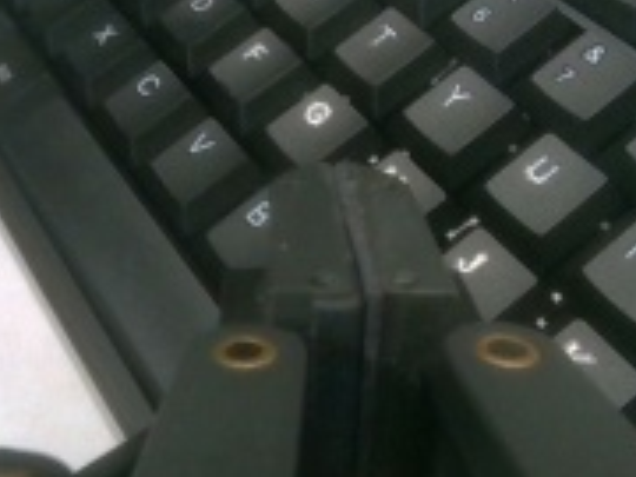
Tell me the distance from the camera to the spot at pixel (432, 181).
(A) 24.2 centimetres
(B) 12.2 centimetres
B
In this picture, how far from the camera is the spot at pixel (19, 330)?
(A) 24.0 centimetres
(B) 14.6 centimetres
B
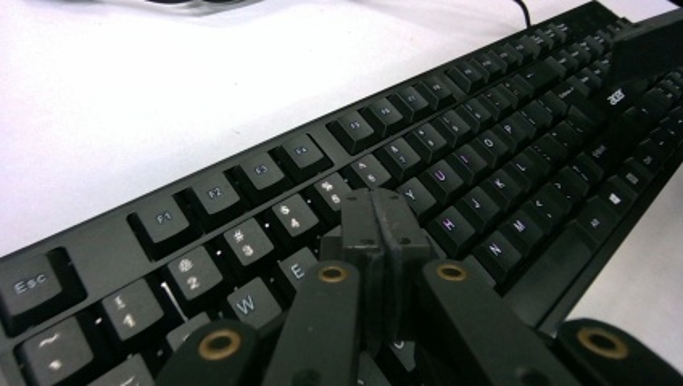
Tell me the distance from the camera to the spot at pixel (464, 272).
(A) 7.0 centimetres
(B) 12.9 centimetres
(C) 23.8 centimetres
A
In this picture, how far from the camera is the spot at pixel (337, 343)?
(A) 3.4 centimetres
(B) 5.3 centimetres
B
